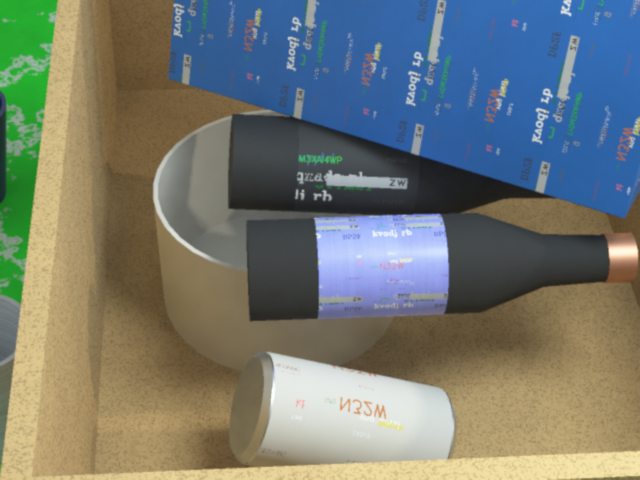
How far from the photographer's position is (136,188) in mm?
1062

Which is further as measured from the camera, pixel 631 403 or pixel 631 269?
pixel 631 403

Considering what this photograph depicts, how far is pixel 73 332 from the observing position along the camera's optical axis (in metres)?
0.76

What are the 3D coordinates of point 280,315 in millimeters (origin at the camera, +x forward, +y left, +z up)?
(814, 23, -44)

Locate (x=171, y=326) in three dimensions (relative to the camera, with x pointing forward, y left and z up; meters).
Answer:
(0.955, 0.102, -0.059)

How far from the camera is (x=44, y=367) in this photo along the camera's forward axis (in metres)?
0.64

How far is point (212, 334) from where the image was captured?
35.95 inches

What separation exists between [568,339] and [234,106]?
353mm

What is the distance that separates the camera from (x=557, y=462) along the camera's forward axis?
23.55 inches

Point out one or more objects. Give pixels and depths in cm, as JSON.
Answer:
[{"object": "can", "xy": [335, 416], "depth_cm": 79.1}]

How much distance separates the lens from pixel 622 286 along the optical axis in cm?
99.5

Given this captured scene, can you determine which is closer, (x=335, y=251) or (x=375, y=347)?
(x=335, y=251)

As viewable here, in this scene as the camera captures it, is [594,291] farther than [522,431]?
Yes

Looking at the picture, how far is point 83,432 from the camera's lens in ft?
2.63

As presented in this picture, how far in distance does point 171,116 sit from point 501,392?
37.8 cm

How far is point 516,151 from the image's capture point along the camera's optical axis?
31.89 inches

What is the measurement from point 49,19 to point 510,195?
52.8cm

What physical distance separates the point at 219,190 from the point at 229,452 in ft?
0.71
